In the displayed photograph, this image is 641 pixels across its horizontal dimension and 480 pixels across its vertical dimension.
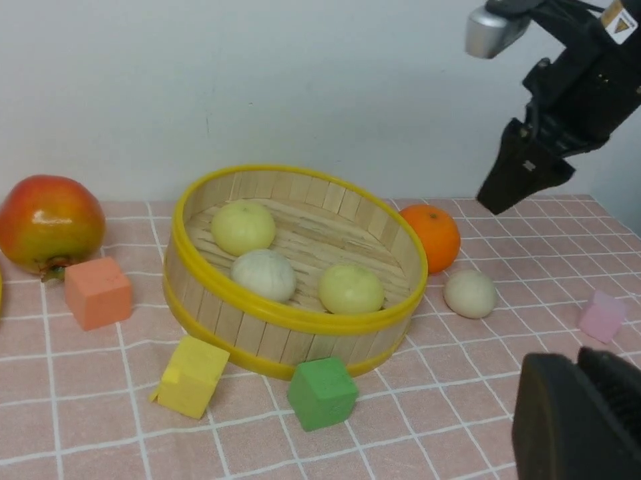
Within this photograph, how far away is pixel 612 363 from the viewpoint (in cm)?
10.7

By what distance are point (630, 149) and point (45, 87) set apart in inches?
30.37

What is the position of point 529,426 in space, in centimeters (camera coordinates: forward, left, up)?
(10.9, -3.8, -3.4)

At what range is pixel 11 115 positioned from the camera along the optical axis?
49.7 centimetres

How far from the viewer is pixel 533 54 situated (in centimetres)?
68.7

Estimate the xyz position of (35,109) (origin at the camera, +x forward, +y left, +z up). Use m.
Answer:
(0.502, 0.232, 0.107)

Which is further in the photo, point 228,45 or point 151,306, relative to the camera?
point 228,45

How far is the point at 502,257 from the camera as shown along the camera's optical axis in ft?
2.297

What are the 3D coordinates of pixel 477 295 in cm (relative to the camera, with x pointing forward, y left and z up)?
(56.5, -14.8, -5.3)

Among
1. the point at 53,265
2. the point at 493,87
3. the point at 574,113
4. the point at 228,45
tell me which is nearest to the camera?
the point at 574,113

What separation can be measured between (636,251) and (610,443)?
2.720 feet

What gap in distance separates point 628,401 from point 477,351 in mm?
470

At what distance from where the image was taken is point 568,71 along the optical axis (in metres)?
0.393

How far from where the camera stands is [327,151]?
65.1 centimetres

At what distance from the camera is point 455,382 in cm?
50.7

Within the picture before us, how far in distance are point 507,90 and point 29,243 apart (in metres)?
0.531

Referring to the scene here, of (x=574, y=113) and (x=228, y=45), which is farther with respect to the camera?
(x=228, y=45)

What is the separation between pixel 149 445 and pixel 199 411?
38mm

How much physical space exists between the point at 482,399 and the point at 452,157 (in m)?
0.332

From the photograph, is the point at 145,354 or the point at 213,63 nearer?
the point at 145,354

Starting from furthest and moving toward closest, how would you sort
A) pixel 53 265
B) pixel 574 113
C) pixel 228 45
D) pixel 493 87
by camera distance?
pixel 493 87
pixel 228 45
pixel 53 265
pixel 574 113

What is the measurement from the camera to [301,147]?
0.635 metres

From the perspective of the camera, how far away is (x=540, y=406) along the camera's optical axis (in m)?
0.102
